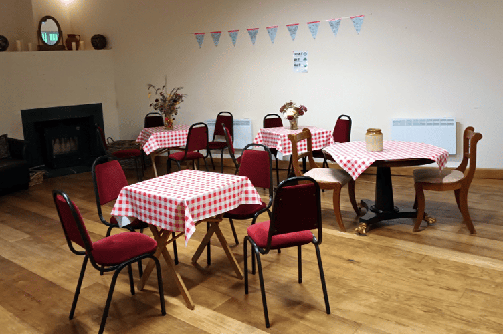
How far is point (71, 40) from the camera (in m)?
8.227
